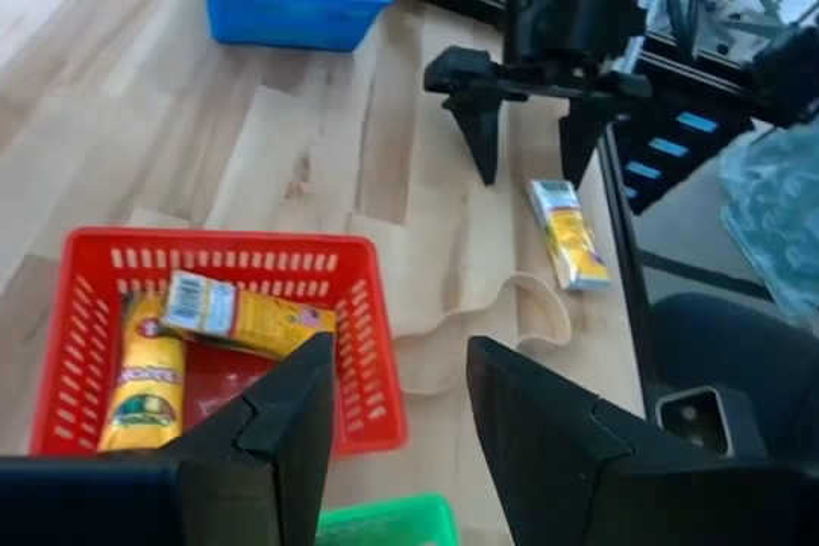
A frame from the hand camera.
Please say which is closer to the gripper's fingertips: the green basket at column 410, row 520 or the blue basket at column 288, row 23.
The green basket.

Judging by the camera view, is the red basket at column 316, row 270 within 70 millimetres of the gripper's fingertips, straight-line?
No.

